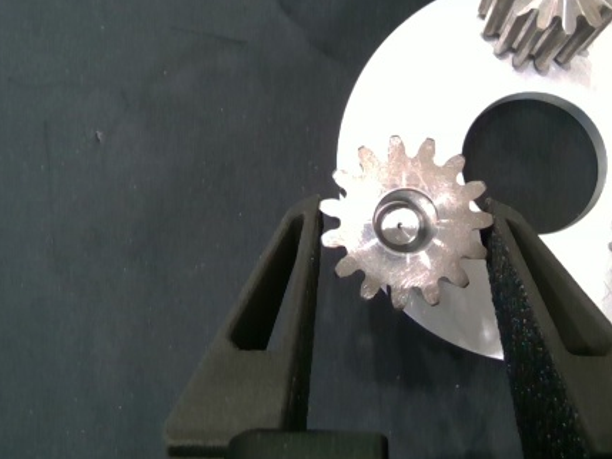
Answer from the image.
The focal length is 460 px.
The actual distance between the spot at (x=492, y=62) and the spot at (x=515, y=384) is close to 12 centimeters.
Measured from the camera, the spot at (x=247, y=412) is 7 centimeters away.
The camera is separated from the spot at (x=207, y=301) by 17 centimeters.
